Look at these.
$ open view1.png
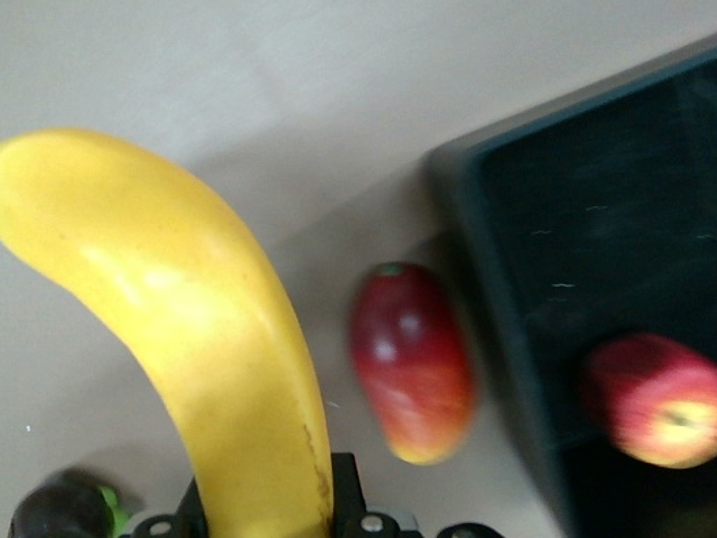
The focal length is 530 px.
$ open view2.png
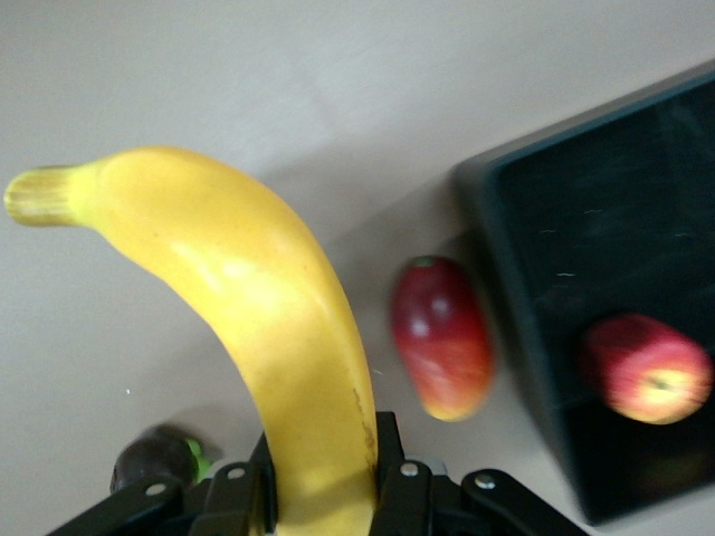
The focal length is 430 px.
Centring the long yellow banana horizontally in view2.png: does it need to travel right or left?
Right.
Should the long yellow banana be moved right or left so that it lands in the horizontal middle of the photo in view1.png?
Right.
